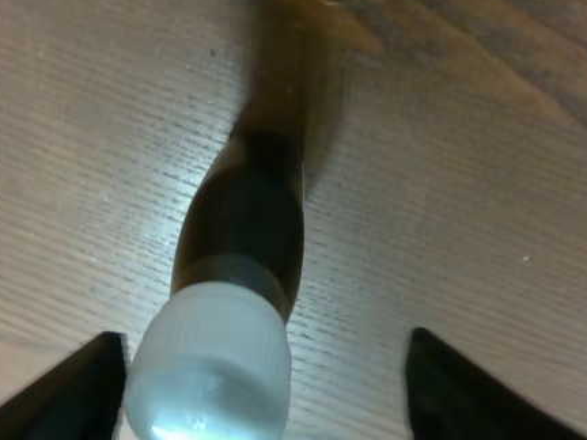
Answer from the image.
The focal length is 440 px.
How far left or right of the fingertips is the bottle at (207, 391)?
Answer:
Left 0.7 cm
Tell me the distance from the viewpoint to the bottle at (207, 391).
Answer:
7.3 cm
